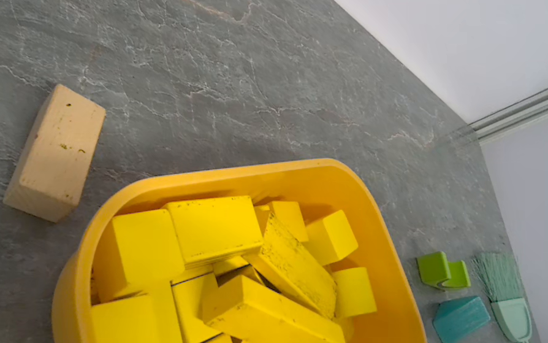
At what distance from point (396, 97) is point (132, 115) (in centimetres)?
47.1

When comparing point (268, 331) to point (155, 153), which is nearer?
point (268, 331)

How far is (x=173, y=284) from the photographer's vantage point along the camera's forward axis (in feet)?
0.72

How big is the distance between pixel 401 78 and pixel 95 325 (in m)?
0.63

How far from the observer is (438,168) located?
0.67 m

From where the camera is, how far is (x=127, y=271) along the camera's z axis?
6.59 inches

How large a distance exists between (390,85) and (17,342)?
58.4 centimetres

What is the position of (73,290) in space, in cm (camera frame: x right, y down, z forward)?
(-7.5, 4.2, 14.5)

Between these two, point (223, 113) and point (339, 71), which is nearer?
point (223, 113)

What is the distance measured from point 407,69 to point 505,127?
280mm

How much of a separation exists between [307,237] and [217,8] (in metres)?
0.22

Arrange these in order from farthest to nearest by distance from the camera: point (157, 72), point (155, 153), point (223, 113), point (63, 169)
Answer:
point (223, 113), point (157, 72), point (155, 153), point (63, 169)

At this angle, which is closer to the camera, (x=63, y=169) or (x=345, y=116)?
(x=63, y=169)

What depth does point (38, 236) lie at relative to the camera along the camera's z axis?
0.20 m

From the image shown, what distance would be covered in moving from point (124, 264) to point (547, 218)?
81.2 centimetres

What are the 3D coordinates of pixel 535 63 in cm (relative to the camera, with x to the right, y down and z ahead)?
(45.1, -17.8, 80.2)

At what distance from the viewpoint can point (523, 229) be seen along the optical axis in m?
0.80

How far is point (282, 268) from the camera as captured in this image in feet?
0.87

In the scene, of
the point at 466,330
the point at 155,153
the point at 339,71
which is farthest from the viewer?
the point at 339,71

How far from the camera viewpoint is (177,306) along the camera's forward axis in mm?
215

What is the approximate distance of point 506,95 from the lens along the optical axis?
33.89 inches

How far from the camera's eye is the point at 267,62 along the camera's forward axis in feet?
1.38

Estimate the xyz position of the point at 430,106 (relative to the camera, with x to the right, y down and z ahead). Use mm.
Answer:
(260, -104, 754)
